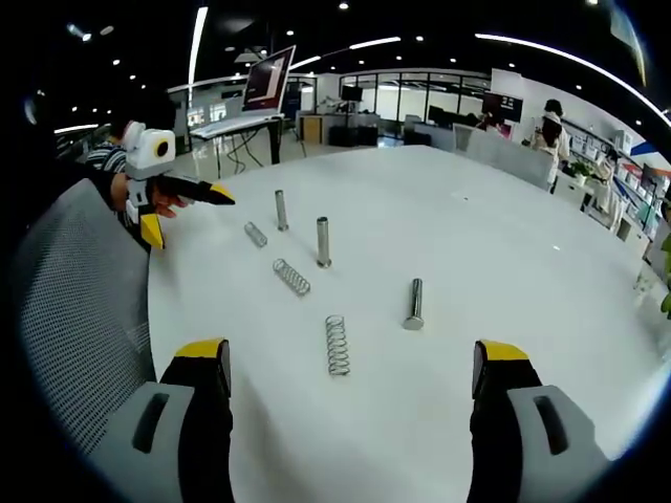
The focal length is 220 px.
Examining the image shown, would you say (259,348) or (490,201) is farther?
(490,201)

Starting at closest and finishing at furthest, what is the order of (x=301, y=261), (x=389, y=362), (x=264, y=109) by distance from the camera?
1. (x=389, y=362)
2. (x=301, y=261)
3. (x=264, y=109)

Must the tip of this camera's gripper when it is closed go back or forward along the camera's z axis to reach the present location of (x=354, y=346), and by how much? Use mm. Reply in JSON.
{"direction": "forward", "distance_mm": 41}

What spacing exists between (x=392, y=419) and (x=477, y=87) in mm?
5296

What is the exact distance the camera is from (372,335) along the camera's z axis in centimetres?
17.5

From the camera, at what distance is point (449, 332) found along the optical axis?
0.568 ft

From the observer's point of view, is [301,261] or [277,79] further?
[277,79]

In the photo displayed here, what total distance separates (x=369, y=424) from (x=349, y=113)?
503.3 cm

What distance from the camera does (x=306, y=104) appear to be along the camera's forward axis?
4.735 meters

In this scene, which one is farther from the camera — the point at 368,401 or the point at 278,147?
the point at 278,147

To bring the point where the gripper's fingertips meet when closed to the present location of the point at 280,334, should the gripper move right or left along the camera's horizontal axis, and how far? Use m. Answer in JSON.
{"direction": "left", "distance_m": 0.058}

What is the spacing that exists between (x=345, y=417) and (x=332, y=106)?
564.0 centimetres

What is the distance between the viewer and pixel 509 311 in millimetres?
185

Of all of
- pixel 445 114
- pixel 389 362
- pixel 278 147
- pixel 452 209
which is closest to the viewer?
pixel 389 362

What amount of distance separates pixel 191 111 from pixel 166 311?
19.104 ft

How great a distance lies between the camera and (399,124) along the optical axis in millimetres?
4495

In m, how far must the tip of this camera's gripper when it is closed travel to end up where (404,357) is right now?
0.059

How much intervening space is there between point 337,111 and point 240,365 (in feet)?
17.440

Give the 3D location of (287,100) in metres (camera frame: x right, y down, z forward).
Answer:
(-1.381, -3.658, 4.483)

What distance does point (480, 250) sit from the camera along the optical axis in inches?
10.87

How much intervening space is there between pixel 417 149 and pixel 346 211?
2.511ft

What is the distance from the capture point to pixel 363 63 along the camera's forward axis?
436.7 cm

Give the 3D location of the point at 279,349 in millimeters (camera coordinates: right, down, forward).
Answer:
(-52, 82, 162)

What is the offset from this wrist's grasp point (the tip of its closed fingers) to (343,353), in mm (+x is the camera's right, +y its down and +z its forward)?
(-4, 21, 36)

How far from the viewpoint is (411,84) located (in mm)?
4059

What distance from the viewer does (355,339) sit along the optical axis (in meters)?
0.173

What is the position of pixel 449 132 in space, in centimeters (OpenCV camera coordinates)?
(179.0, -196.5, 310.3)
